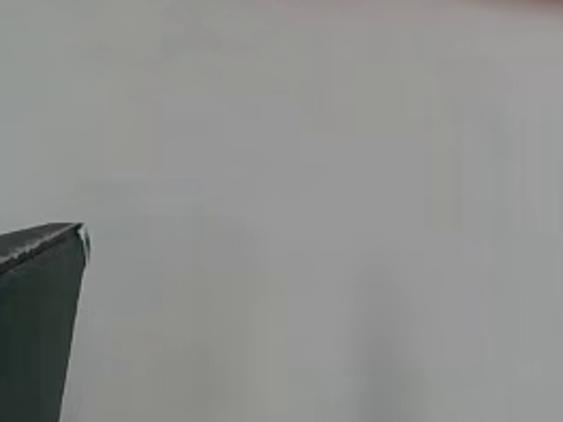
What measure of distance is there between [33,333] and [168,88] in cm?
10.9

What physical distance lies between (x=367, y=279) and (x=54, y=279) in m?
0.101

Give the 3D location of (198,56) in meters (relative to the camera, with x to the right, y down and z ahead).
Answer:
(-0.019, -0.035, 0.190)

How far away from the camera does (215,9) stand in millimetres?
197

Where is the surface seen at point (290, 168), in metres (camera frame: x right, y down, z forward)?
(0.002, -0.010, 0.187)

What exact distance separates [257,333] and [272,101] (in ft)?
0.182

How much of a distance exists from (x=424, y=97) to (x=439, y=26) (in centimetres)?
2.5

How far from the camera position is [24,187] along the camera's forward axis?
0.163m

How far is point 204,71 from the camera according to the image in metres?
0.189

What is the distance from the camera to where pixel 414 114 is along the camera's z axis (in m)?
0.209

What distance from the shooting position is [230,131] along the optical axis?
0.609 feet

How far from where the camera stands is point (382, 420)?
0.558 feet

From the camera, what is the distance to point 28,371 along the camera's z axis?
81mm

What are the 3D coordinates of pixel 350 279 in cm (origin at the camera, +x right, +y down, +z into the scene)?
(1.5, 1.5, 18.1)

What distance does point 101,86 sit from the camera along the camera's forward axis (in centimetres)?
17.9

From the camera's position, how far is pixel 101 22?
7.27 inches
